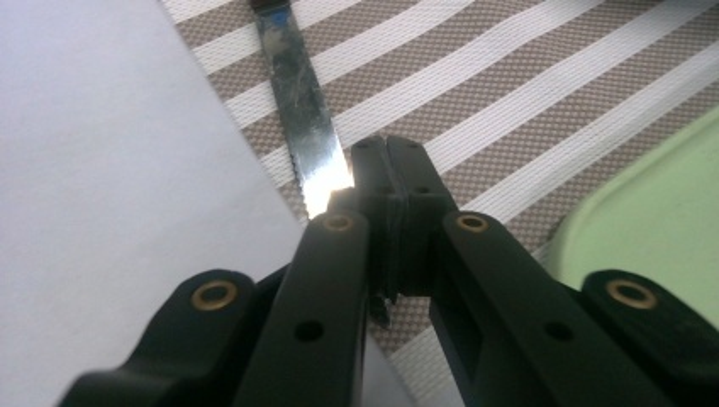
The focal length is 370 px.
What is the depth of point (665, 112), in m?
0.121
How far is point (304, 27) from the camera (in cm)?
12.4
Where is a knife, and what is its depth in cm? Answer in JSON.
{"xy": [323, 175], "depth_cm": 10.9}
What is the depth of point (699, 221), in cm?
10.8
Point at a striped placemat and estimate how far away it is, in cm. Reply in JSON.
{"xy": [538, 89], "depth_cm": 12.1}
